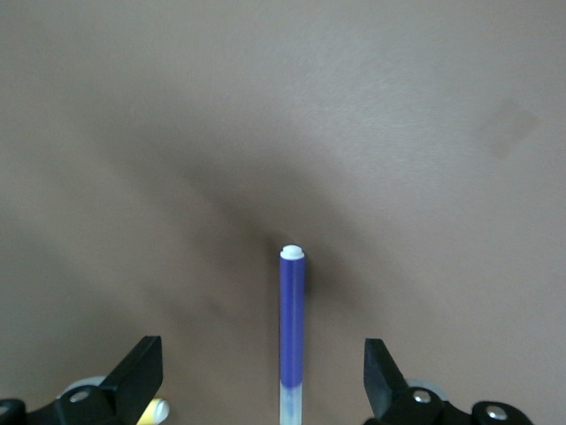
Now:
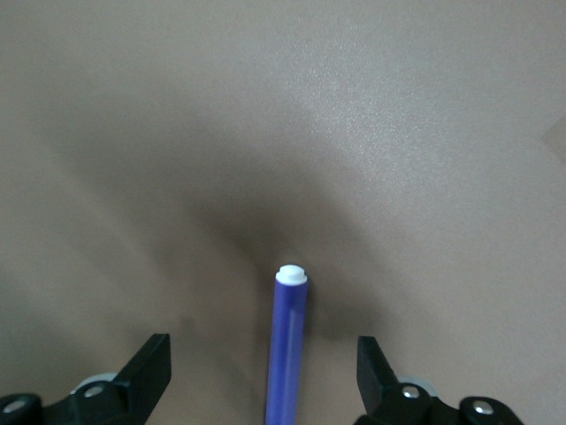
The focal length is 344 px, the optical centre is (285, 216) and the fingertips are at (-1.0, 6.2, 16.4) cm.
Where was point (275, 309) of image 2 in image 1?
[281, 284]
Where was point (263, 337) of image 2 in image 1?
[274, 303]
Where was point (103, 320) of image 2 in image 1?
[145, 294]
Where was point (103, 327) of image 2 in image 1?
[146, 300]
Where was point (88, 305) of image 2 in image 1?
[133, 283]
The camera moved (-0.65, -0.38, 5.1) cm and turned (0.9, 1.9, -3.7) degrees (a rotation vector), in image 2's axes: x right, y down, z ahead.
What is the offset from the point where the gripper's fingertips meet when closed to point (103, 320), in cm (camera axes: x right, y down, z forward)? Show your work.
Match in image 1: (145, 294)
Lens distortion: small
With the camera's turn undone = (145, 294) rotated by (-0.9, -1.9, 3.7) degrees = (126, 291)
Shift in y = 291 - 320 = -29 px
Pixels from centre = 291 - 216 = 75 px
Depth = (focal length * move down - pixels from centre * move ahead) / shift = (344 * (-0.38) - 75 * 5.1) / (-29) = (-130.72 - 382.5) / (-29) = -513.22 / (-29) = 17.7 cm
Right of the camera = (x - centre x) * depth / focal length = (103 - 285) * 17.7 / 344 = -9.4 cm
Down from the camera = (y - centre y) * depth / focal length = (320 - 216) * 17.7 / 344 = 5.4 cm
Offset = (right, down, depth) - fingertips = (-9.4, 5.4, 17.7) - (-1.0, 6.2, 16.4) = (-8.4, -0.8, 1.3) cm
Between the fingers? no
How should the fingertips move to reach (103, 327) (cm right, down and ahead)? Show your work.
Match in image 1: (146, 300)
Lens distortion: small
With the camera's turn undone = (146, 300) rotated by (-0.9, -1.9, 3.7) degrees = (127, 297)
Shift in y = 297 - 327 = -30 px
Pixels from centre = 297 - 216 = 81 px
Depth = (focal length * move down - pixels from centre * move ahead) / shift = (344 * (-0.38) - 81 * 5.1) / (-30) = (-130.72 - 413.1) / (-30) = -543.82 / (-30) = 18.1 cm
Right of the camera = (x - centre x) * depth / focal length = (103 - 285) * 18.1 / 344 = -9.6 cm
Down from the camera = (y - centre y) * depth / focal length = (327 - 216) * 18.1 / 344 = 5.8 cm
Offset = (right, down, depth) - fingertips = (-9.6, 5.8, 18.1) - (-1.0, 6.2, 16.4) = (-8.6, -0.4, 1.7) cm
Between the fingers? no
